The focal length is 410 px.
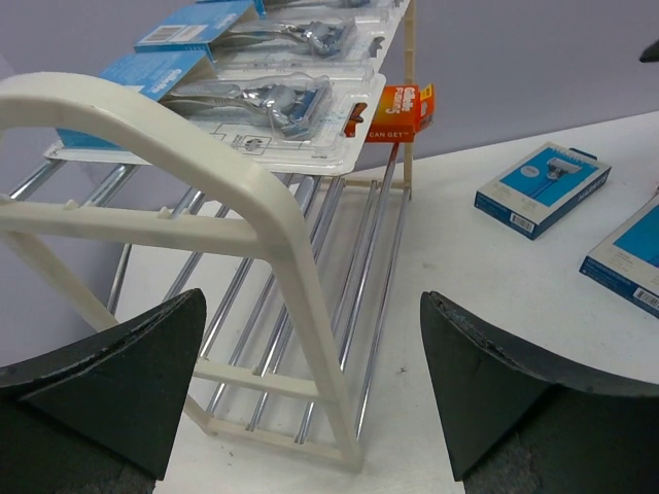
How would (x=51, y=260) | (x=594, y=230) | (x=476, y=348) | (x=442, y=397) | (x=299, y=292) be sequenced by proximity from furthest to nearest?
(x=594, y=230) > (x=51, y=260) > (x=299, y=292) > (x=442, y=397) > (x=476, y=348)

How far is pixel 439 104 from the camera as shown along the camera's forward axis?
69.9 centimetres

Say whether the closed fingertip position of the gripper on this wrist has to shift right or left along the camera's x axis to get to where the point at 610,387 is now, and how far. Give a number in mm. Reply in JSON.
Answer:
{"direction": "right", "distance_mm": 50}

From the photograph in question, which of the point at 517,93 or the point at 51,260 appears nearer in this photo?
the point at 51,260

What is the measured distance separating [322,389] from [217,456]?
0.846 feet

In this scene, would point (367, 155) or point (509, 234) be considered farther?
point (367, 155)

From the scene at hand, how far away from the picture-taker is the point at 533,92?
2.319 ft

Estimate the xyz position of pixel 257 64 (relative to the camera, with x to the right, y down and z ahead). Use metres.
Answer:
(-0.050, -0.136, 0.292)

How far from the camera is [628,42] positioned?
66.5cm

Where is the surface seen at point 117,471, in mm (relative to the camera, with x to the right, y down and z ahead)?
(-46, 48, 88)

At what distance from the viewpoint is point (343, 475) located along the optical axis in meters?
0.42

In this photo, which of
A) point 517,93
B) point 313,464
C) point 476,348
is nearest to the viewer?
point 476,348

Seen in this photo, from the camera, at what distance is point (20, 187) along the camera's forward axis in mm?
228

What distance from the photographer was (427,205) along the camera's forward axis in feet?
2.24

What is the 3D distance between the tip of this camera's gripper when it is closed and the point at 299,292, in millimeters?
41

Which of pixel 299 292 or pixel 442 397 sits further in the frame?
pixel 299 292

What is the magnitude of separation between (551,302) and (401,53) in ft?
1.40

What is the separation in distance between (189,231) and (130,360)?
93mm

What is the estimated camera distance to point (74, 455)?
73 mm

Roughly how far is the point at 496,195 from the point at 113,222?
22.64 inches

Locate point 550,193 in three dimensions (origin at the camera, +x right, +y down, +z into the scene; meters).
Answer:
(0.341, -0.088, 0.614)

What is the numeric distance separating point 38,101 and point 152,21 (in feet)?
1.63

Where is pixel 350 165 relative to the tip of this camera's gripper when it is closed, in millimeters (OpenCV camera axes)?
(16, -59, 47)

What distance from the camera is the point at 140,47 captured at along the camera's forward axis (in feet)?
0.97

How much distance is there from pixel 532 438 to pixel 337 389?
0.725 feet

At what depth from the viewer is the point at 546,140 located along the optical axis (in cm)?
75.8

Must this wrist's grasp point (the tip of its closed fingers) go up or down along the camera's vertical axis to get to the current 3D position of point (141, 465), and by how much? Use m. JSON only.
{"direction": "down", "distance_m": 0.036}
